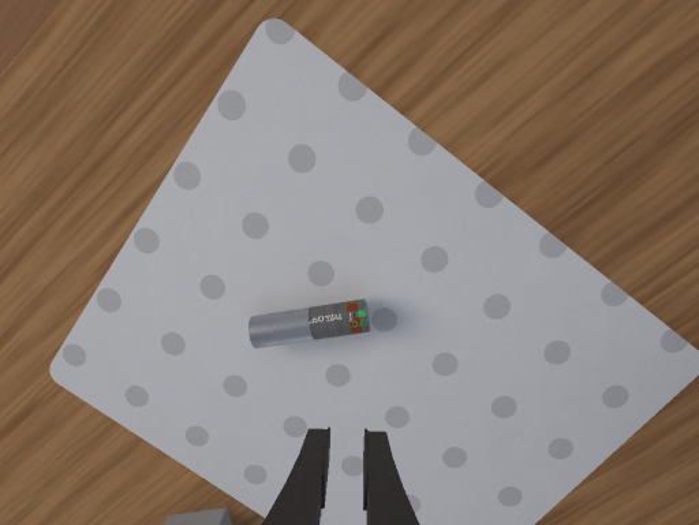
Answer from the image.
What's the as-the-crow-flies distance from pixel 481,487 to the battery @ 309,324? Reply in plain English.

The straight-line distance between pixel 481,487 and the battery @ 309,324 is 154 mm.

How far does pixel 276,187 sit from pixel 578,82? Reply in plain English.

As the crow flies, pixel 578,82 to pixel 276,187 is 160 mm.

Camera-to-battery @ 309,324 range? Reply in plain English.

Looking through the camera, the battery @ 309,324 is about 237 mm away.

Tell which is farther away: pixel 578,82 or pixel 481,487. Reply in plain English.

Of the two, pixel 578,82 and pixel 481,487, the farther is pixel 481,487.

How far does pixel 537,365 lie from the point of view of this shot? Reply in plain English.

The camera sees pixel 537,365 at a depth of 254 mm.

